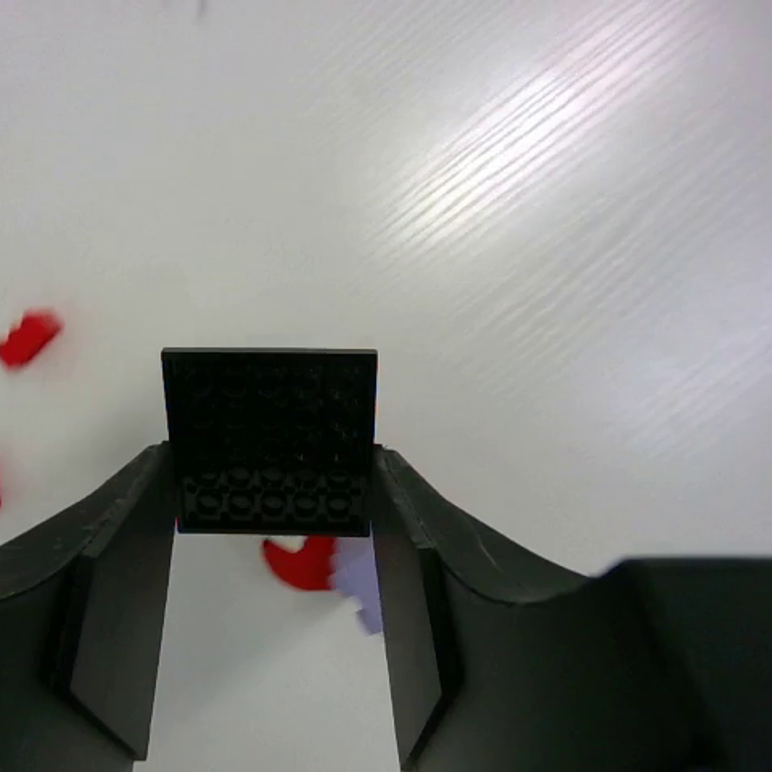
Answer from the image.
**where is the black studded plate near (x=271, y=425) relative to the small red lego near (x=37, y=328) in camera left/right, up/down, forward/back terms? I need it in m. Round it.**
Right 0.10 meters / down 0.03 meters / back 0.10 meters.

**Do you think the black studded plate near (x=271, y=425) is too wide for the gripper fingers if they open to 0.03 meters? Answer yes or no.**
Yes.

